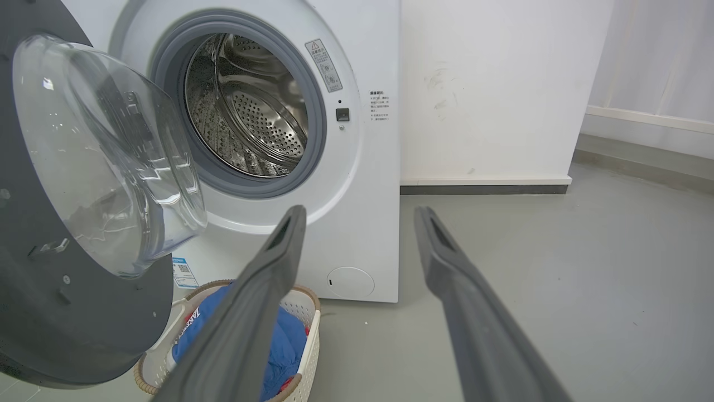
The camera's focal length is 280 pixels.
Let me know the depth of the spot at pixel (215,248). Report lengths in mm. Reply in plain English.
Its depth is about 657 millimetres.

Is the spot at pixel (148,58) located more distant from the camera compared to the spot at pixel (556,316)?
Nope.

Would you say the spot at pixel (245,357) or the spot at pixel (526,152) is farther from the camera? Reply in plain English.
The spot at pixel (526,152) is the more distant one.

